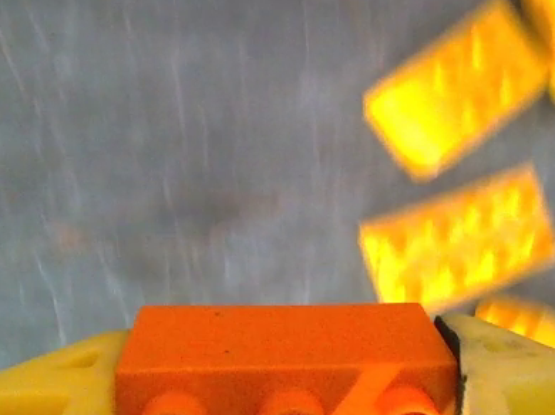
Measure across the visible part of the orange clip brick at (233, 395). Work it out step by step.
Physical size: about 4.5 cm
Edges: (115, 395), (454, 395)
Size in pixels = 454 - 115 = 339 px
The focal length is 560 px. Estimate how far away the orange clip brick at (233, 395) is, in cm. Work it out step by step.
Distance = focal length * physical size / size in pixels = 560 * 4.5 / 339 = 7.4 cm
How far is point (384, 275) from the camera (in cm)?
18.2
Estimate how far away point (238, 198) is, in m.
0.188
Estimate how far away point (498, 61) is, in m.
0.186
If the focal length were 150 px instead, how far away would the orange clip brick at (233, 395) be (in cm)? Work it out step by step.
Distance = focal length * physical size / size in pixels = 150 * 4.5 / 339 = 2.0 cm
